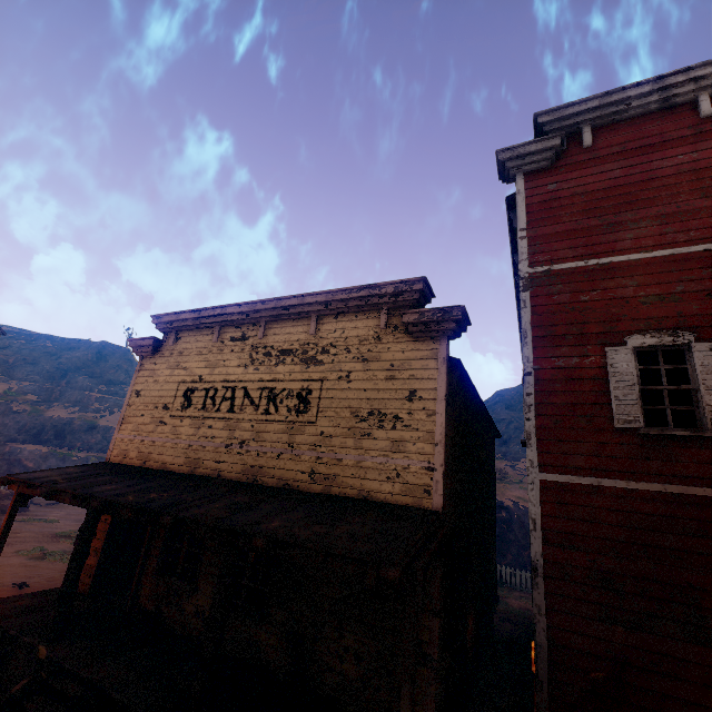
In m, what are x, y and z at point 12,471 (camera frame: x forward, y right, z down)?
(29.84, -28.77, 9.65)

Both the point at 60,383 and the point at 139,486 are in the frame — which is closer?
the point at 139,486

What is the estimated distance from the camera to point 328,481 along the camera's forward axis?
7.43 metres

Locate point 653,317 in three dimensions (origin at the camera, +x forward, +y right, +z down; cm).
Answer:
(605, 506, -65)

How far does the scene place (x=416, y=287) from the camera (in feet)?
25.5

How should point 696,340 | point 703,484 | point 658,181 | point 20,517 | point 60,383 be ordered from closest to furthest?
point 703,484 < point 696,340 < point 658,181 < point 20,517 < point 60,383

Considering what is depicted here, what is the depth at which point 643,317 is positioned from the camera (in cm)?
611

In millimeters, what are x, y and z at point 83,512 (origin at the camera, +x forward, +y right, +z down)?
(25625, -19579, 11251)

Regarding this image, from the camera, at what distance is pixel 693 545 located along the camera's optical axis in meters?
4.92

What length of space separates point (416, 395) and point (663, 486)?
4027 millimetres

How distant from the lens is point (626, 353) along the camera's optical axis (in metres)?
5.99

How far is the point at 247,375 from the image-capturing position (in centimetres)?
948

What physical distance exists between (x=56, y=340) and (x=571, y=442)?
241ft

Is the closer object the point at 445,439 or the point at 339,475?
the point at 445,439

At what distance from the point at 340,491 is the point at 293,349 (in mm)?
3690

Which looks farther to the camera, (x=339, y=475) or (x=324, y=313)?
(x=324, y=313)

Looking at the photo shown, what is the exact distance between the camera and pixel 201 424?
957cm

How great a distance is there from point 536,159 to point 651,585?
8.09 m

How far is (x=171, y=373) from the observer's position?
10844 mm

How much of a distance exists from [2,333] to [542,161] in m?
32.4

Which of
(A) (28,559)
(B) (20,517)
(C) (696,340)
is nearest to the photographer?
(C) (696,340)

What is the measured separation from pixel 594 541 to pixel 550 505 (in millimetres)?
711

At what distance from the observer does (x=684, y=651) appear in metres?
4.62
